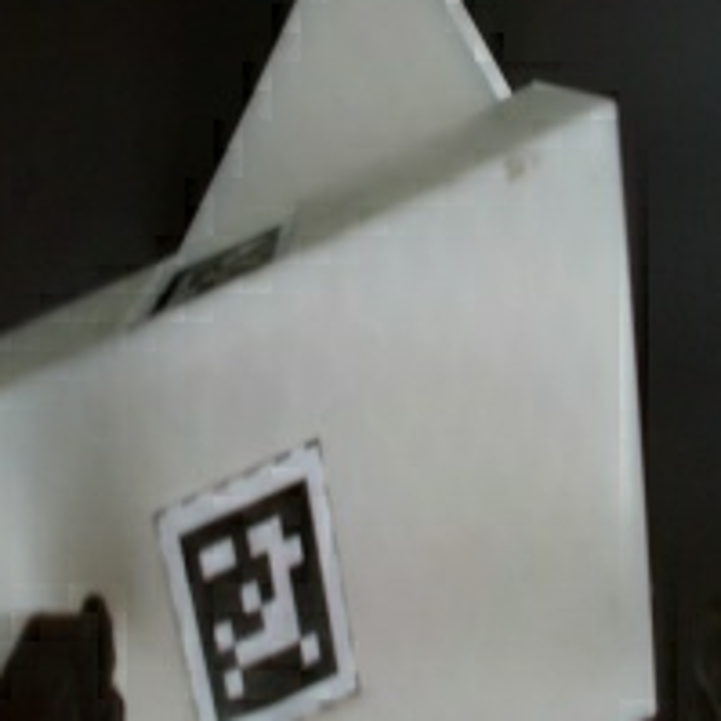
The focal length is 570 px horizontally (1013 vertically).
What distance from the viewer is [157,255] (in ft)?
0.80

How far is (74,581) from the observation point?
0.08 meters

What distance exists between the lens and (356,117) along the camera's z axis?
4.14 inches

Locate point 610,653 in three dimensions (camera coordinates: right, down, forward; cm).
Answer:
(4.0, 2.6, 9.1)

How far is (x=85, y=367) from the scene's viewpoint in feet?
0.26

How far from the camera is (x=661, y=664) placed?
299 millimetres

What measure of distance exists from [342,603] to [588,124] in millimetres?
52

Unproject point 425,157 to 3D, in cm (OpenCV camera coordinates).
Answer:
(1.1, -1.9, 9.6)

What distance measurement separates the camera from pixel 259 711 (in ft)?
0.29

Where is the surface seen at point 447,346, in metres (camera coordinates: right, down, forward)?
(0.012, -0.001, 0.081)

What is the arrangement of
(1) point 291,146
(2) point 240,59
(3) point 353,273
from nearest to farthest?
(3) point 353,273 → (1) point 291,146 → (2) point 240,59

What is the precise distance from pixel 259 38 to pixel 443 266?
0.572 ft

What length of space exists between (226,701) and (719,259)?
0.26 m

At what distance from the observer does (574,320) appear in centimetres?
8.1

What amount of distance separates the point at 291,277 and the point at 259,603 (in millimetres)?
29

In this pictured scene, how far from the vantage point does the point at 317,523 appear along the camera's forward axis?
3.32 inches

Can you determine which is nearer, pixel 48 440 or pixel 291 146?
pixel 48 440

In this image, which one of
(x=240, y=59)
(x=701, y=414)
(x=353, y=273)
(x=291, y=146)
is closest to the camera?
(x=353, y=273)

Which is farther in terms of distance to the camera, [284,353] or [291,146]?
[291,146]

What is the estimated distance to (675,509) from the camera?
283mm

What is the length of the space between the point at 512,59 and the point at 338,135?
0.16 meters

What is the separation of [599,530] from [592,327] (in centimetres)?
1.8
